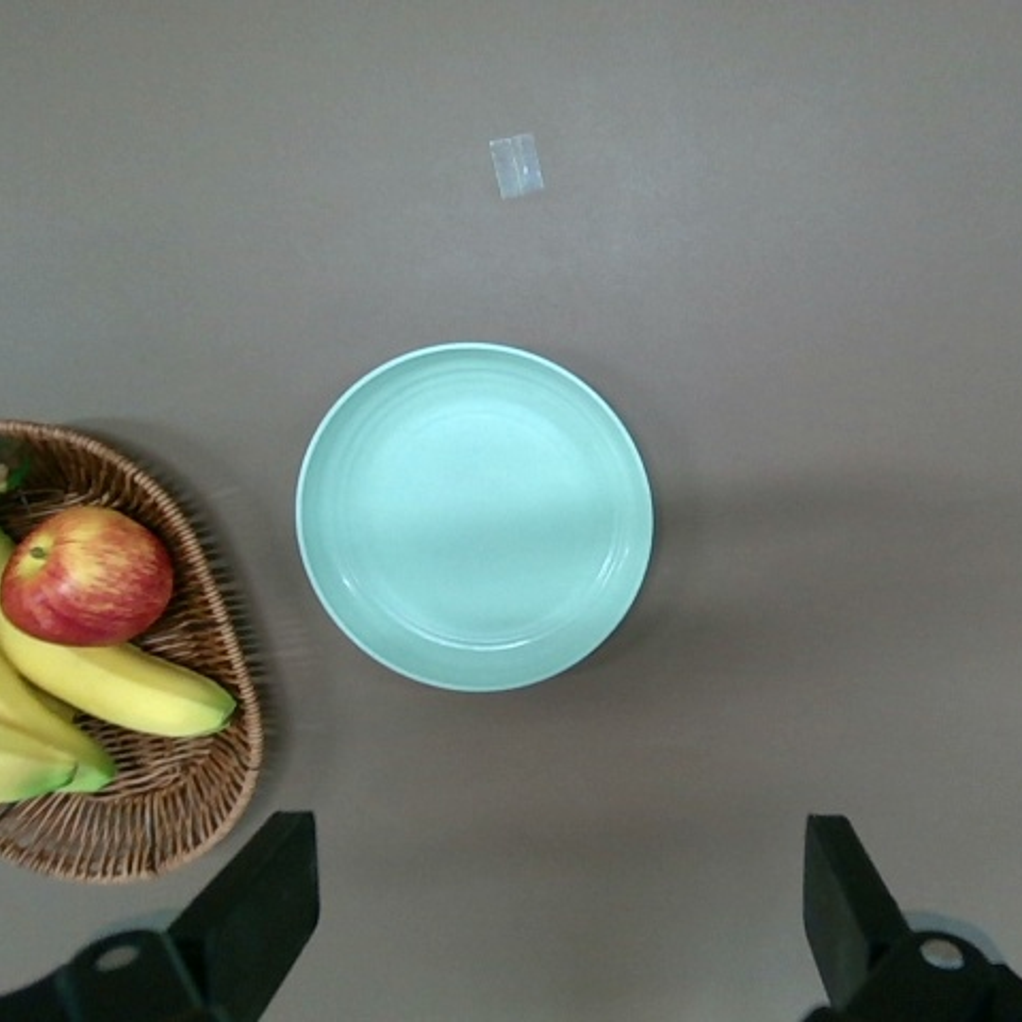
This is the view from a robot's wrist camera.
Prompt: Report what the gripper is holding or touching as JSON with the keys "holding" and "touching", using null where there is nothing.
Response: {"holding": null, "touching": null}

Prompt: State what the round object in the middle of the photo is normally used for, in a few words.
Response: Serving or eating food

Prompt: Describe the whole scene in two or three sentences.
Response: An empty light turquoise plate sits on a plain grey-brown surface, with a small piece of clear, tape-like material beyond it. At the left edge, partly out of view, is a brown wicker basket holding a red and yellow apple and some bananas. Two dark gripper fingers are visible at the bottom corners, spread wide apart.

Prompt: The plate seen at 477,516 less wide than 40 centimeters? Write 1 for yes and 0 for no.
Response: 1

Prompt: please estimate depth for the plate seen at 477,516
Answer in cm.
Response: 47.9

